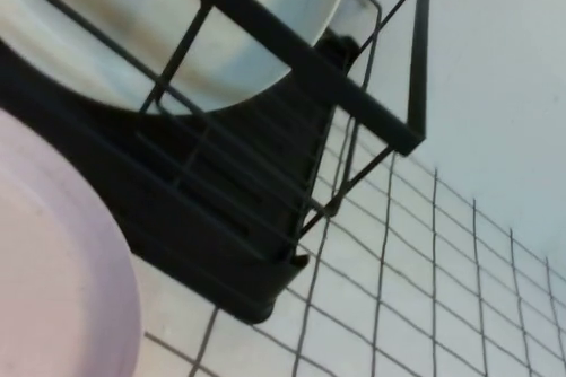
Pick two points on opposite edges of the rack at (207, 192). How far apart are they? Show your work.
True span ≈ 17.5 cm
Edge pixels: (35, 130), (425, 130)
Span in the image = 425 - 35 = 390 px
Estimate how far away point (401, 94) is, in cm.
59.6
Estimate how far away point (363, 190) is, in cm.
52.8
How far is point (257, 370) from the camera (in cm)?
33.9
